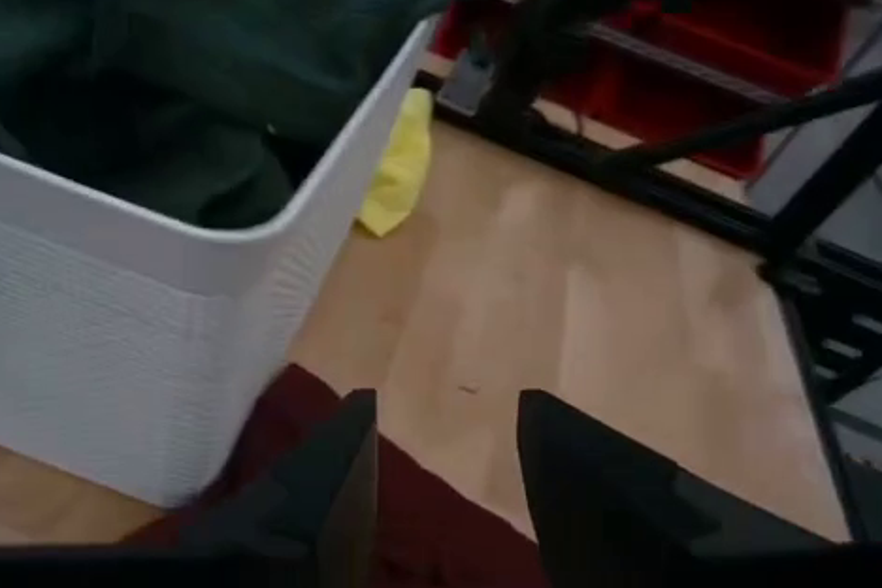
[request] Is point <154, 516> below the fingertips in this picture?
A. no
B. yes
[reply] B. yes
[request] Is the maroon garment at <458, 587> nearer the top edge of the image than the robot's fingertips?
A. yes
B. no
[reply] B. no
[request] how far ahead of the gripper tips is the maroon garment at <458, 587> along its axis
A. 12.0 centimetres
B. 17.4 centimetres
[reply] B. 17.4 centimetres
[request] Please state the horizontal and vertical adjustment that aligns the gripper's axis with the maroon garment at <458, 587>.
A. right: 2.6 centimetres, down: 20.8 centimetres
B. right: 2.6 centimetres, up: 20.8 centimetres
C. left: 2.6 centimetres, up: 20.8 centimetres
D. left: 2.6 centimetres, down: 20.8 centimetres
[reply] A. right: 2.6 centimetres, down: 20.8 centimetres
